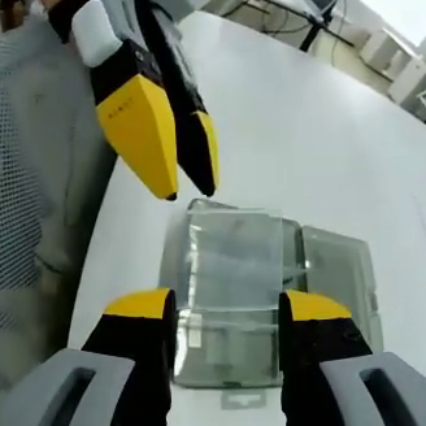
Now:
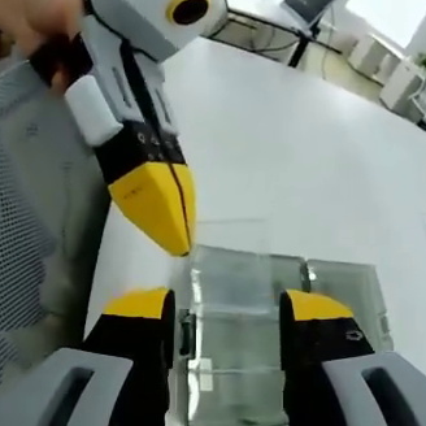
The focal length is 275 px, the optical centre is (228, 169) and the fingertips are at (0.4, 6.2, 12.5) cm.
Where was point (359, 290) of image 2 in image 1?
[351, 265]
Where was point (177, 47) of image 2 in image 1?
[192, 5]
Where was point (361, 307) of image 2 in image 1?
[352, 283]
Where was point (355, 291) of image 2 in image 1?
[347, 266]
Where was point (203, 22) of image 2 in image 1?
out of view
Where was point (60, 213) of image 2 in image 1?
[63, 177]
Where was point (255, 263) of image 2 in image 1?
[251, 222]
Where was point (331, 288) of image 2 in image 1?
[324, 262]
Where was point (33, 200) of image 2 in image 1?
[35, 159]
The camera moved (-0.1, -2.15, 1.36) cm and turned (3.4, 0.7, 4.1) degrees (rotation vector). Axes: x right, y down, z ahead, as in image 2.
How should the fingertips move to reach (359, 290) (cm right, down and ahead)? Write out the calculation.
In image 1: (351, 265)
Lens distortion: too large to triangulate
Estimated depth: about 26.8 cm
Right of the camera: about 15.0 cm
Down from the camera: about 13.9 cm
From the fingertips = (right, down, depth) - fingertips = (15.0, 13.9, 26.8) - (0.4, 6.2, 12.5) = (14.6, 7.7, 14.3) cm
Between the fingers? no
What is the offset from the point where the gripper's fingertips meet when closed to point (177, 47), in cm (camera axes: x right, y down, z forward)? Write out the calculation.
In image 1: (192, 5)
Lens distortion: too large to triangulate
Estimated depth: about 16.9 cm
Right of the camera: about -3.4 cm
Down from the camera: about -8.2 cm
From the fingertips = (right, down, depth) - fingertips = (-3.4, -8.2, 16.9) - (0.4, 6.2, 12.5) = (-3.8, -14.4, 4.4) cm
Between the fingers? no
